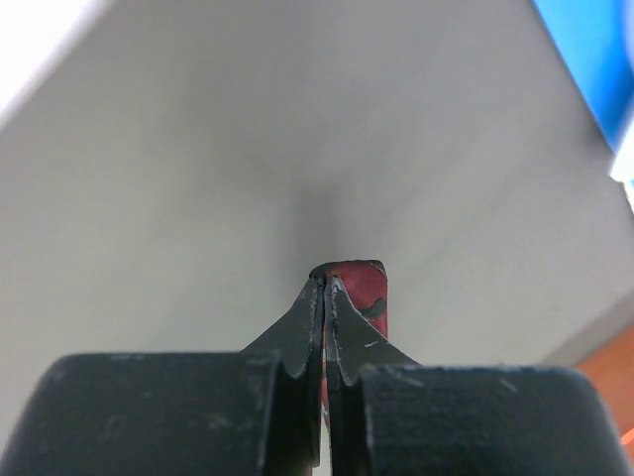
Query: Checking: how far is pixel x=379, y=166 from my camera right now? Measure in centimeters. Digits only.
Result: 19.3
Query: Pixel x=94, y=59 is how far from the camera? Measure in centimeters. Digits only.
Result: 15.8
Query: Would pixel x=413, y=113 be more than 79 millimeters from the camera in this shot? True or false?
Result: True.
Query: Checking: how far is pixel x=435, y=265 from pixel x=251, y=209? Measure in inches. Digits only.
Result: 4.2
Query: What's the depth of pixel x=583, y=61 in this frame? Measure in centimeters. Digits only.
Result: 19.0
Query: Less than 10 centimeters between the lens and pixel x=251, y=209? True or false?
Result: False.
